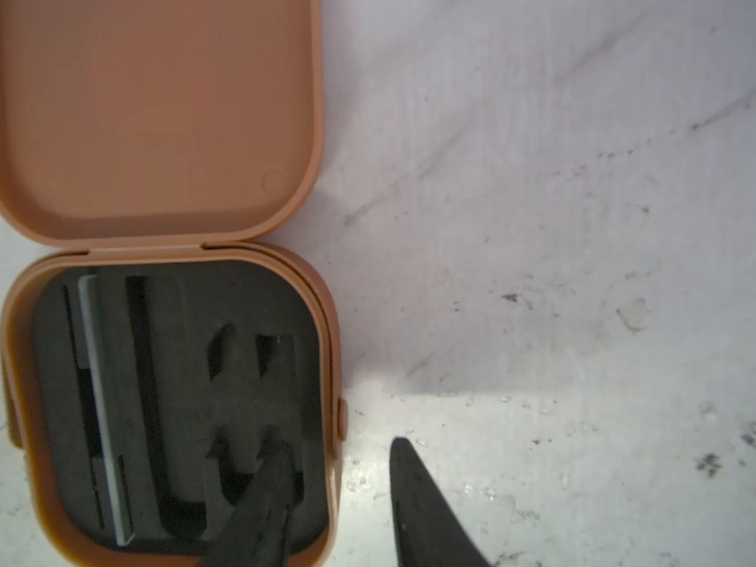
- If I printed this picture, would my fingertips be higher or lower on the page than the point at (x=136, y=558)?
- higher
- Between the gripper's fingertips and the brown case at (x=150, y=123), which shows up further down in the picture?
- the gripper's fingertips
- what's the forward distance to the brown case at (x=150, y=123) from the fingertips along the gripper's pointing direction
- 1.8 inches
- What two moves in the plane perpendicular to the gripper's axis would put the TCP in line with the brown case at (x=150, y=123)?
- left 2.4 inches / up 3.3 inches
